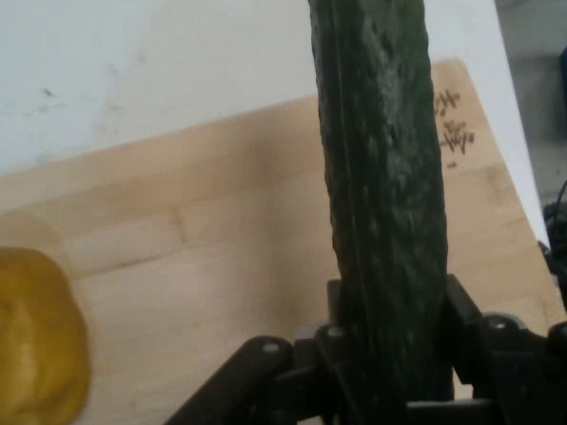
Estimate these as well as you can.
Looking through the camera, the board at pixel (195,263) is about 30.9 cm away.
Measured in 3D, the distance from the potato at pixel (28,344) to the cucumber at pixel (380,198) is 17.4 cm.
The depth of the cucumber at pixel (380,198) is 14.6 cm.
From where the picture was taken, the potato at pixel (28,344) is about 24.4 cm away.
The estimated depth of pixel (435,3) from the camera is 36.3 cm.
